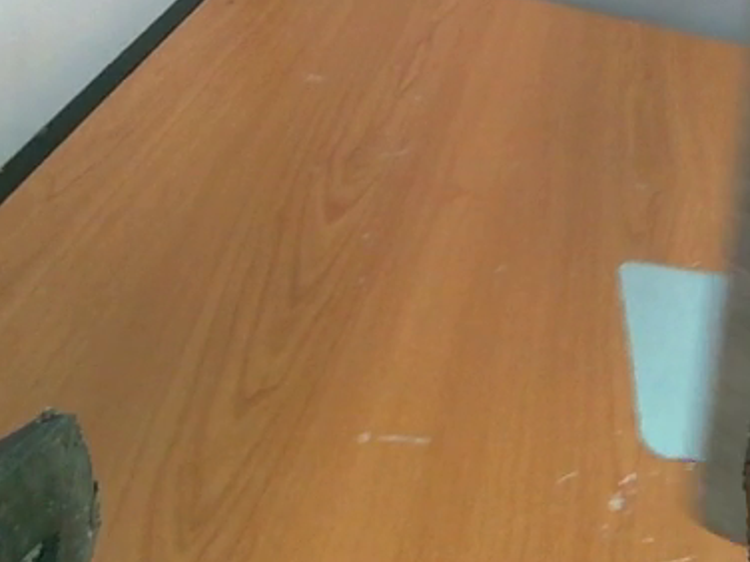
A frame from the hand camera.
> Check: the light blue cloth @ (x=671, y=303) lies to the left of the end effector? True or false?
False
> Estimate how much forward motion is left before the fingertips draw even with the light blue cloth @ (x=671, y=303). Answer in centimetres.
About 32.9 cm
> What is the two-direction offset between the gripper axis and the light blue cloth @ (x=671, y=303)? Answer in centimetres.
15.7 cm to the right, then 19.6 cm down
